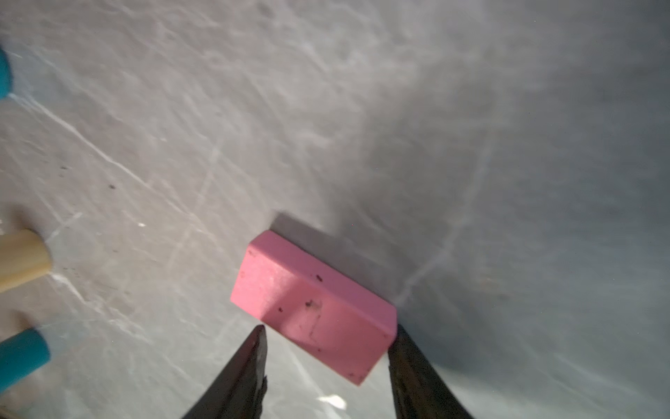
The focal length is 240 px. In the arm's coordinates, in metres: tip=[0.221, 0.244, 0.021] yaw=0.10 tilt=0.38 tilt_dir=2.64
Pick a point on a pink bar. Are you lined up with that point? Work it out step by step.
Pink bar: at (315, 308)
Going straight down, the gripper lands at: (324, 337)
Gap right in the image ≈ -0.001 m
Gap up in the image ≈ 0.016 m
Image right, in the arm's axes = (cos(yaw), sin(yaw)) = (cos(0.10), sin(0.10)) = (0.995, 0.100)
Image up, in the arm's axes = (-sin(yaw), cos(yaw)) = (-0.100, 0.995)
Move = gap right * image right + gap up * image up = -0.001 * (0.995, 0.100) + 0.016 * (-0.100, 0.995) = (-0.003, 0.016) m
Target = tip + move = (0.221, 0.244) + (-0.003, 0.016) = (0.218, 0.260) m
Distance to move = sqrt((-0.003)^2 + 0.016^2) = 0.016 m
Lined up (within 0.02 m)? 0.016 < 0.02, so yes
